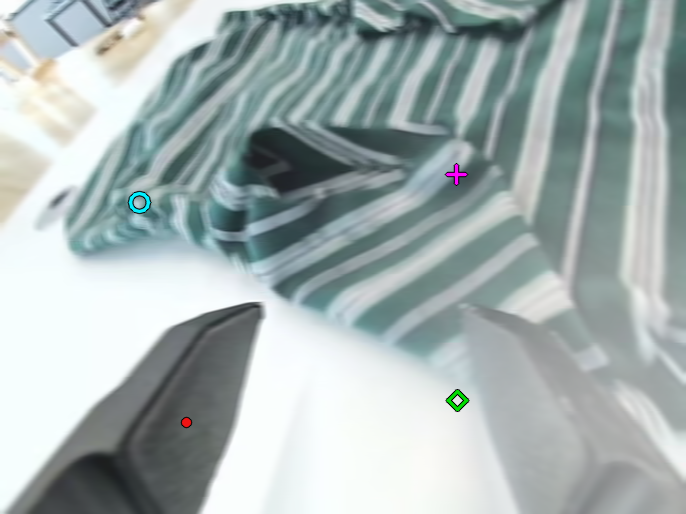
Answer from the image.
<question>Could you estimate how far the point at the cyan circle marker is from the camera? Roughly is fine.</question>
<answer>about 0.22 m</answer>
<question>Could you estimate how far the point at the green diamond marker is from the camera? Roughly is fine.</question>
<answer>about 0.12 m</answer>
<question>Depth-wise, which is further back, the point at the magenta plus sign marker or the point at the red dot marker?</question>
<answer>the point at the magenta plus sign marker</answer>
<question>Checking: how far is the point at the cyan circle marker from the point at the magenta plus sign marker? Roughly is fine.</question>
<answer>about 0.20 m</answer>
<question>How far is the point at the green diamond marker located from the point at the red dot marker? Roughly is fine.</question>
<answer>about 0.09 m</answer>
